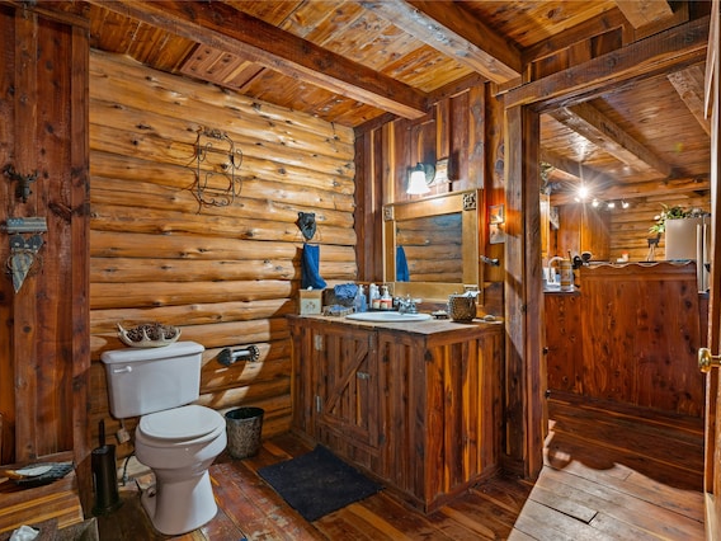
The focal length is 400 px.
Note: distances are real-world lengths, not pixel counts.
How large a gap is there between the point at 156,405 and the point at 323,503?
3.69 feet

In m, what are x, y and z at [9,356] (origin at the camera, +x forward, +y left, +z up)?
(2.05, 1.73, -0.42)

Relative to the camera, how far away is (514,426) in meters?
2.54

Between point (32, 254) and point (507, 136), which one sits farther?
point (507, 136)

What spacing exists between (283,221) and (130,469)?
198 cm

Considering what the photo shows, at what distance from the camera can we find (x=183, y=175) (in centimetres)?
285

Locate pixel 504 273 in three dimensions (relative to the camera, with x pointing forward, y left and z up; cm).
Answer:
(262, -95, -2)

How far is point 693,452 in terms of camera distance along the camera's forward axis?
2723 mm

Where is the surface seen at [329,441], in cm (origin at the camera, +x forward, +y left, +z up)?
(287, 22, -122)

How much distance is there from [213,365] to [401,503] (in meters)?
1.58

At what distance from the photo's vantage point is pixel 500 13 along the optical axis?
216 centimetres

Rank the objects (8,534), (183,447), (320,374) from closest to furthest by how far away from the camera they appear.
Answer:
(8,534) → (183,447) → (320,374)

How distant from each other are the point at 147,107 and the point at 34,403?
6.13 feet

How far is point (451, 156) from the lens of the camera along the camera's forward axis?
2933 mm

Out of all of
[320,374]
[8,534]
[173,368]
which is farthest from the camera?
[320,374]

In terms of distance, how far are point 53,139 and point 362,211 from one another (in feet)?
7.42

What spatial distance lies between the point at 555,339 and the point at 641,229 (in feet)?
16.0

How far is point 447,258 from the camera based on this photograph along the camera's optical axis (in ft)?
9.84

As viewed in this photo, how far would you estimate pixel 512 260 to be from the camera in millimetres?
2543

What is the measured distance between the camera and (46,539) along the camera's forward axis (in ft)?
4.88

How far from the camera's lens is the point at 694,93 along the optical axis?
2.84 m
